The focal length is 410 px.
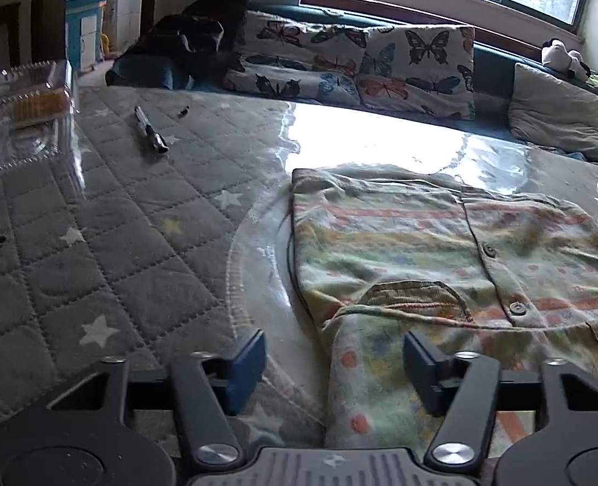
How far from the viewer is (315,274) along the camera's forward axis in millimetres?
266

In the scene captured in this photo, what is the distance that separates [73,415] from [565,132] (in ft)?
7.29

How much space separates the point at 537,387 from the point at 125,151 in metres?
0.41

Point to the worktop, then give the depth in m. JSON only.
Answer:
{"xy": [115, 238], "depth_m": 0.278}

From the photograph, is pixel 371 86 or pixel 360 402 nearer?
pixel 360 402

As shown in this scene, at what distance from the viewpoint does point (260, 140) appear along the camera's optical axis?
443 mm

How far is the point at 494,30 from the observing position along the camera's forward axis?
2274 millimetres

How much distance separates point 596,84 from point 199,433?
2.70 meters

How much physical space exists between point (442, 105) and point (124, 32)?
11.116 ft

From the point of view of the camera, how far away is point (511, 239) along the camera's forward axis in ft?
1.09

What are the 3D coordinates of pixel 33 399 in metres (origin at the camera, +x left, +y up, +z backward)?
(0.140, -0.080, -0.167)

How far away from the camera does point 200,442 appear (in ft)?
0.21

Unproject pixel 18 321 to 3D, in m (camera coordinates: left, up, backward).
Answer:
(0.175, -0.048, -0.203)

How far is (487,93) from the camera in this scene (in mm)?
1839

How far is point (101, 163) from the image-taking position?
363 millimetres

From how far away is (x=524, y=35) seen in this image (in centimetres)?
226.5

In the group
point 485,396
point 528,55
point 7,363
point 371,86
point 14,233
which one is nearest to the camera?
point 485,396

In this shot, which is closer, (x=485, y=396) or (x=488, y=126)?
(x=485, y=396)
